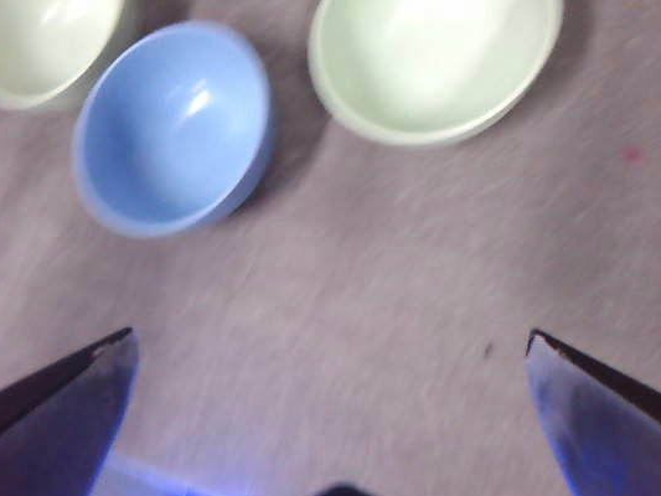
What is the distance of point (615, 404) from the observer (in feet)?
0.324

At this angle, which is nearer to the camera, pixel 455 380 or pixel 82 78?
pixel 455 380

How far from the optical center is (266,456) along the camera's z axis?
1.137 feet

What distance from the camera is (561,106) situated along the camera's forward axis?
33.3 centimetres

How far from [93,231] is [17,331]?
9.3 centimetres

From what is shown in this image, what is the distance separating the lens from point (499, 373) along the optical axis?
0.314 meters

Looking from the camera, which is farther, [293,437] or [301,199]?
[301,199]

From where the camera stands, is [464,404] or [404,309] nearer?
[464,404]

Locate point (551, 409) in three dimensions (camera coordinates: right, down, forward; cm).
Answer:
(4.7, 3.5, 12.1)

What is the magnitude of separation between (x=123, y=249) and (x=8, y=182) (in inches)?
5.25

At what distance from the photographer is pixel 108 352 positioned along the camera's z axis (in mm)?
114

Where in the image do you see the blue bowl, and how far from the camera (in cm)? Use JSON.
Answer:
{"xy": [171, 127], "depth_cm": 41.1}

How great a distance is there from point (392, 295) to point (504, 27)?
0.583ft

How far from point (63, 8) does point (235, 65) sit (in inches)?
7.48

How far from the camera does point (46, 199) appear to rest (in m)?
0.446

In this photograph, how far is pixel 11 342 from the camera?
1.393 feet

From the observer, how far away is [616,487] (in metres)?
0.100

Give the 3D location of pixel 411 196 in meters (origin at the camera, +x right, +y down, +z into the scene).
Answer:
(0.051, -0.033, 0.352)
